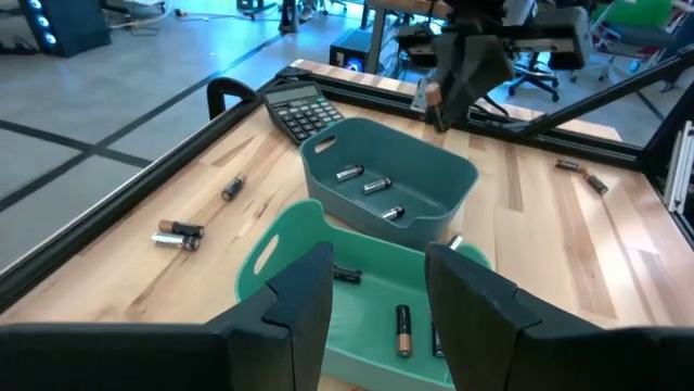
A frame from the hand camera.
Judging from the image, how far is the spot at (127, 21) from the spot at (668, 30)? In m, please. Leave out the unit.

5.17

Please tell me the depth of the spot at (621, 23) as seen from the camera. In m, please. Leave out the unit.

3.10

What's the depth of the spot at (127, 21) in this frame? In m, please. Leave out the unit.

3.68

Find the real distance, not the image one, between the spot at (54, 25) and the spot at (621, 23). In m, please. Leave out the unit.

4.75

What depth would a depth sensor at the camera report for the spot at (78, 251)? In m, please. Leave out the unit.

0.37

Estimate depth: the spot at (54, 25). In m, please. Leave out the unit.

2.72

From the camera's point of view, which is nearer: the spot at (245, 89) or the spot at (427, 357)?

spot at (427, 357)

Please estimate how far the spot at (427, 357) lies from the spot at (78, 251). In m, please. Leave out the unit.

0.38

